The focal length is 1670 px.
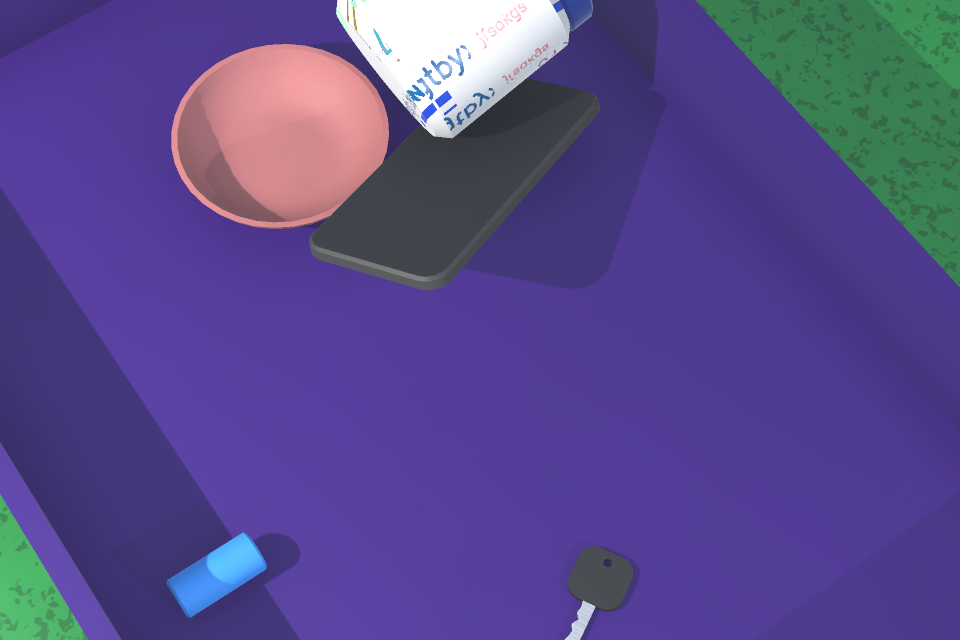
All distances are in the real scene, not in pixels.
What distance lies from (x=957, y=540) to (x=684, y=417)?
138 millimetres

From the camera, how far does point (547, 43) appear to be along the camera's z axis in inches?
31.32

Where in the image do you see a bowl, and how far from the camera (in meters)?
(279, 135), 0.863 meters

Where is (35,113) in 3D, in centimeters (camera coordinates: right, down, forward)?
(-23.1, -10.7, 87.1)

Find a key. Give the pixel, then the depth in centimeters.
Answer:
(597,585), 75.9 centimeters

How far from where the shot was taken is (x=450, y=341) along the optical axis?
2.679 ft

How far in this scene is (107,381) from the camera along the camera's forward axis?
0.80 m

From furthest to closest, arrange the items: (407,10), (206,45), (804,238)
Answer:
(206,45) > (804,238) > (407,10)

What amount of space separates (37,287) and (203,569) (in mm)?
179

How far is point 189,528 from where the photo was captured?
77.2cm

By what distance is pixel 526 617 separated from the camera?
75.5 centimetres

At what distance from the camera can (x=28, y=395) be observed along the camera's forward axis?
80.0 centimetres

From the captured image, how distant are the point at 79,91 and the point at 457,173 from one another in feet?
0.71

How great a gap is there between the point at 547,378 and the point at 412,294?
0.08 metres

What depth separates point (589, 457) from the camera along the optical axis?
0.79m

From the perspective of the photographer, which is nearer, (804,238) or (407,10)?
(407,10)

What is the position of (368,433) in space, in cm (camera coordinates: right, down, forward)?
(-5.3, 5.4, 79.4)

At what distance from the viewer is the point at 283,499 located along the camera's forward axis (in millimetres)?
779

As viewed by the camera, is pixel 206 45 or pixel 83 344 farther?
pixel 206 45
